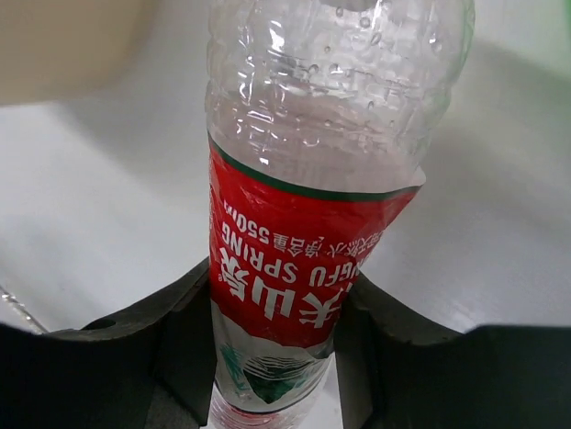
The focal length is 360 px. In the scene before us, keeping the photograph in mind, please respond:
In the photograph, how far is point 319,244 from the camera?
0.281 ft

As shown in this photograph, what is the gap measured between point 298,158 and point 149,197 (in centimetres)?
21.9

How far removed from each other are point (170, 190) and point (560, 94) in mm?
233

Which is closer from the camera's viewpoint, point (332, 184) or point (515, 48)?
point (332, 184)

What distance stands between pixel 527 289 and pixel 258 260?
6.12 inches

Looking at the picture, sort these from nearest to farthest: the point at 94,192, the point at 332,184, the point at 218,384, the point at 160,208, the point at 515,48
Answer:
the point at 332,184, the point at 218,384, the point at 515,48, the point at 160,208, the point at 94,192

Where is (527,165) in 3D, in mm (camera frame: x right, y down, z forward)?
(110, -22, 160)

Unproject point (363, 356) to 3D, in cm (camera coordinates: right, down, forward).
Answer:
(1.6, 2.9, 7.4)

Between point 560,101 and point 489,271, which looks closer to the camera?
point 560,101

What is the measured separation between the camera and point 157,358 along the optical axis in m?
0.070

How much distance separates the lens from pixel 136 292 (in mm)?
319

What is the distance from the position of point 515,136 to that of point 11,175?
41.9cm

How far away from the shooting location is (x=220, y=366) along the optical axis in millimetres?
122

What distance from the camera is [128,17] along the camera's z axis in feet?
0.740

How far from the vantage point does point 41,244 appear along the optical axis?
0.366 metres

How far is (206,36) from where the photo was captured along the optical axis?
0.211 m

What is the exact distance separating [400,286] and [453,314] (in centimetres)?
3.2

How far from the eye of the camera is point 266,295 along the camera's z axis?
0.314ft

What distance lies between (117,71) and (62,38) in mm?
38

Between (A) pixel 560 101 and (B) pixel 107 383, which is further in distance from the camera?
(A) pixel 560 101

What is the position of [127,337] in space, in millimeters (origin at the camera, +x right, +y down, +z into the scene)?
(-27, 21, 62)

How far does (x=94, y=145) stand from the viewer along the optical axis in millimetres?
286

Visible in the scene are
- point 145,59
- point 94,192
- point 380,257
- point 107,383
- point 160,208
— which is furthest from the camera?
point 94,192
